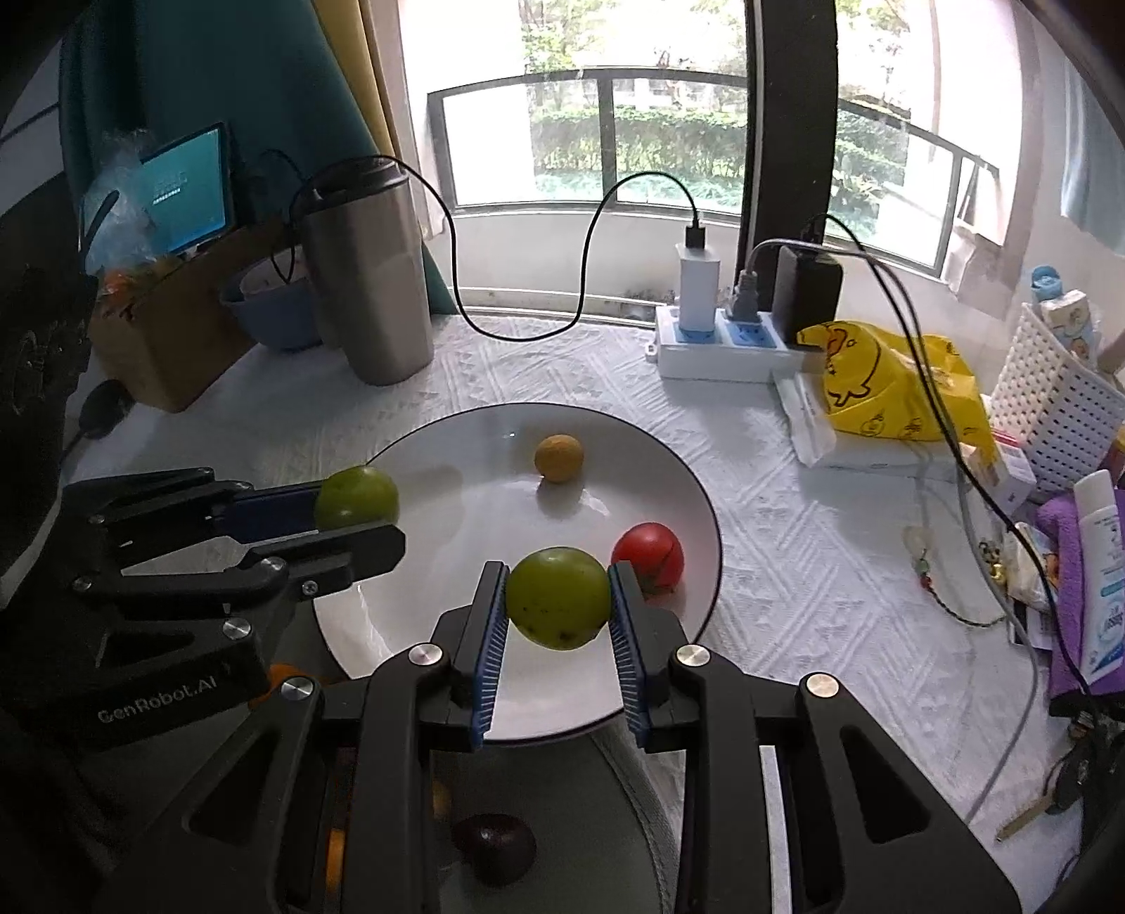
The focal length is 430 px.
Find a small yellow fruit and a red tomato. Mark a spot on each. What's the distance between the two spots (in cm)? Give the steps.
Small yellow fruit: at (560, 455), depth ~ 21.7 cm
Red tomato: at (654, 550), depth ~ 16.0 cm
Gap in the image plane ~ 5.1 cm
Depth gap = 21.7 - 16.0 = 5.7 cm
Straight-line distance = sqrt(gap in the image plane**2 + depth gap**2) = sqrt(5.1**2 + 5.7**2) = 7.6 cm
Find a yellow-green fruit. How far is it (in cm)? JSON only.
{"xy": [556, 597], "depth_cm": 10.5}
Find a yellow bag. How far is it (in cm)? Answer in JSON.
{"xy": [872, 385], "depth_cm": 19.4}
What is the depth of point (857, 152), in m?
1.075
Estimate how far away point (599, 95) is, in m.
1.246
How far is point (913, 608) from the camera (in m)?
0.150
